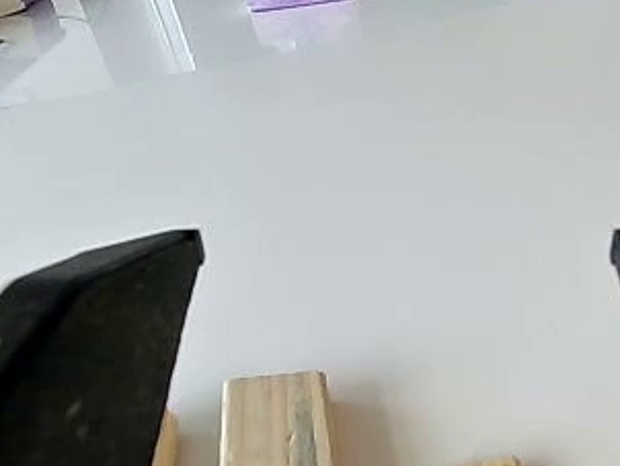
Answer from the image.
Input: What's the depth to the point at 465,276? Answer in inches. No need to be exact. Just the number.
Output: 10
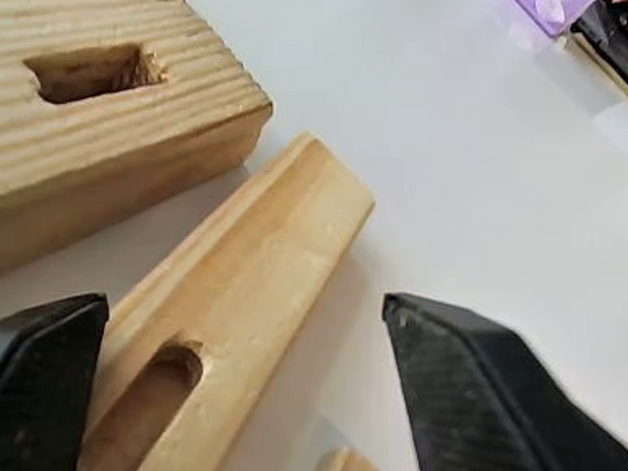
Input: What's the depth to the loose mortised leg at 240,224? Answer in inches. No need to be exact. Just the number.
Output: 5
